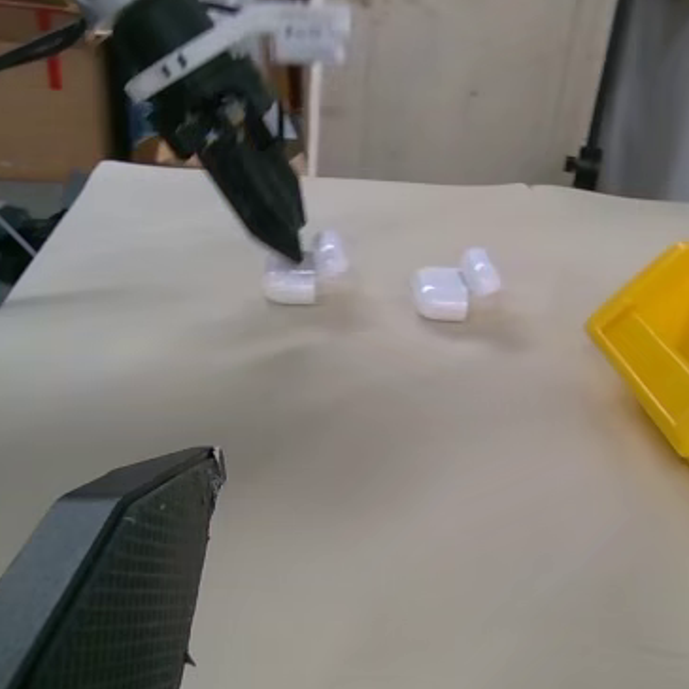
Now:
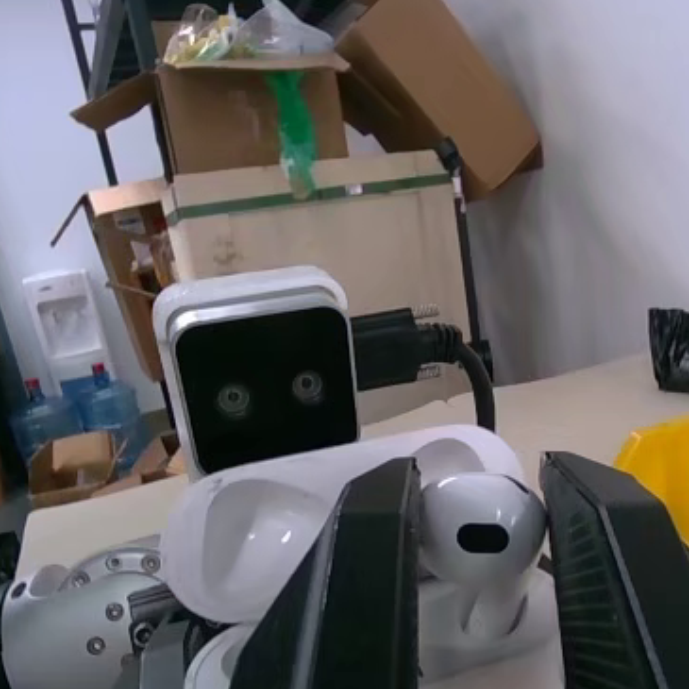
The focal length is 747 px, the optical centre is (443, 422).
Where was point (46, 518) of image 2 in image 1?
[120, 175]
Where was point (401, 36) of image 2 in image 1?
out of view
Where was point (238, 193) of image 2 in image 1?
out of view
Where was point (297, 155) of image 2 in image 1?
out of view
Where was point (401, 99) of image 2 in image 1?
out of view
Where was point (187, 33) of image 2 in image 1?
out of view
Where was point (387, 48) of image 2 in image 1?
out of view
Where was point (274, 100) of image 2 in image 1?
out of view
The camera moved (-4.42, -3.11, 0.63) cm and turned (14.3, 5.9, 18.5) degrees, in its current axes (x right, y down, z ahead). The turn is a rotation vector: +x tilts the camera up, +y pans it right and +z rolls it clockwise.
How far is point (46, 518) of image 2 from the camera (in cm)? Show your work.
Same point in image 1: (120, 175)
Lens distortion: small
Without the rotation = (120, 175) rotated by (-14.3, -5.9, -18.5) degrees = (3, 487)
Disparity in x = 3 - 46 = -43 px
Pixels from centre = 3 - 443 = -440 px
Depth = (focal length × move right - pixels from centre × move ahead) / disparity = (747 × (-4.42) - (-440) × 0.63) / (-43) = (-3301.74 - (-277.2)) / (-43) = -3024.54 / (-43) = 70.3 cm
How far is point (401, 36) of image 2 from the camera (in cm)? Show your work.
Same point in image 1: out of view, so can't triangulate
Depth ≈ 94.7 cm
